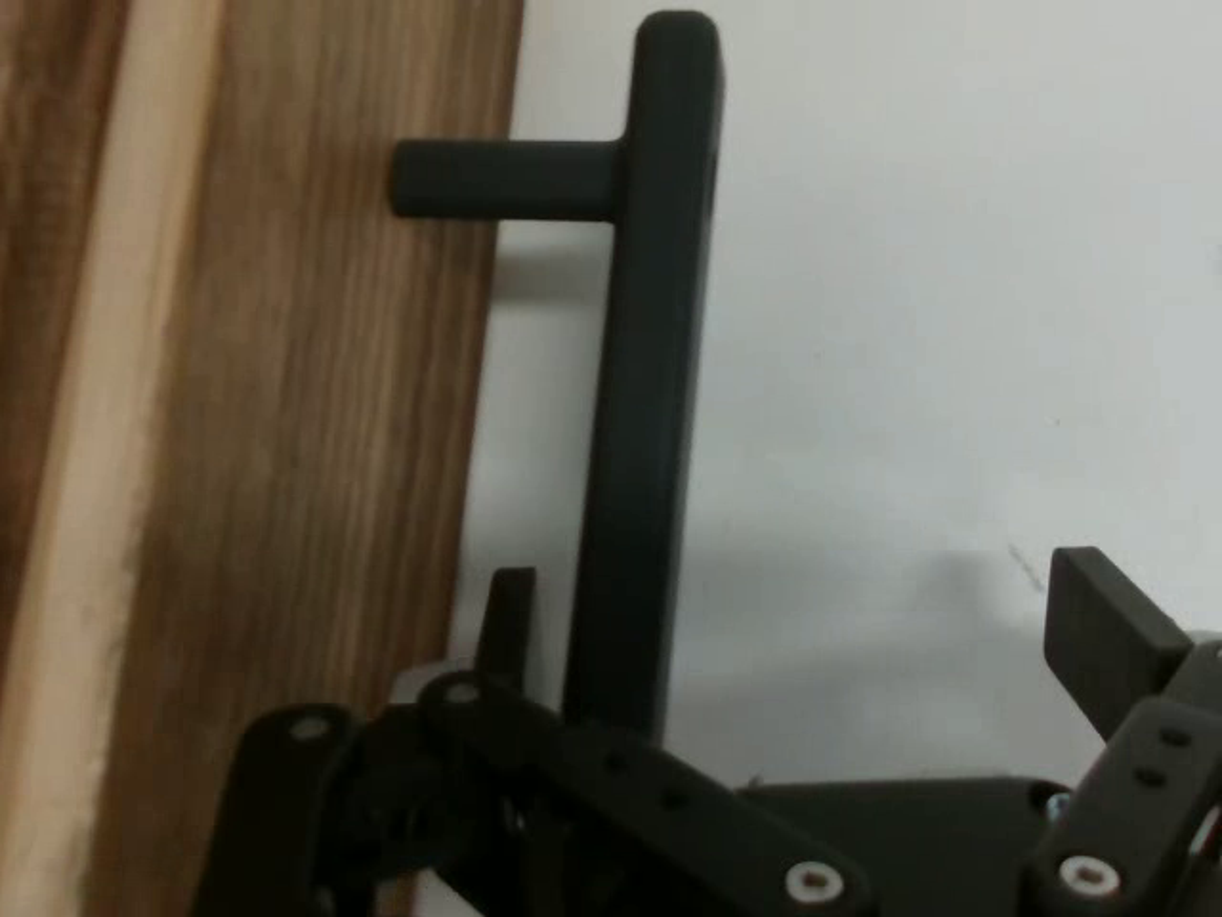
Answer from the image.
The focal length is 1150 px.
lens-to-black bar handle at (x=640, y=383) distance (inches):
6.8
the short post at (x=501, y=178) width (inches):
0.5
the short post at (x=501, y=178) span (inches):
1.5
